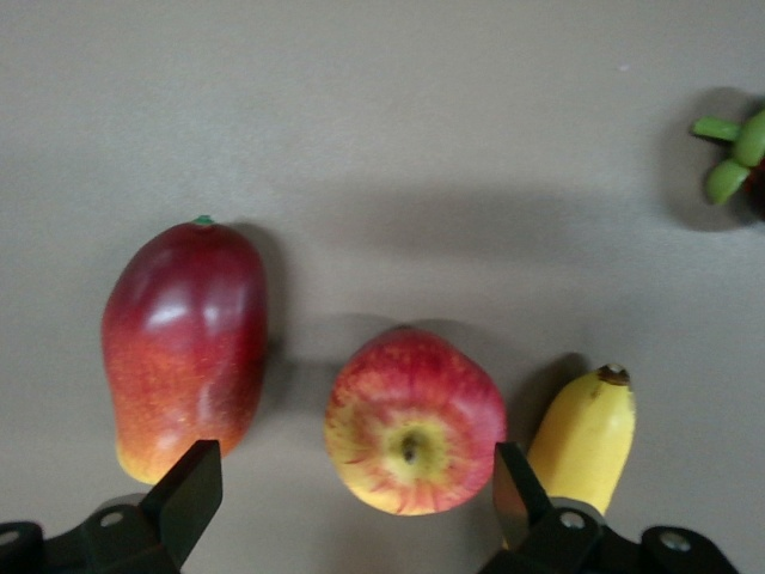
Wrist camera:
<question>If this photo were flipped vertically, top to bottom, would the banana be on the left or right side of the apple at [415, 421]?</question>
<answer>right</answer>
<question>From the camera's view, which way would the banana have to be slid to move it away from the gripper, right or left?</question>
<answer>right</answer>
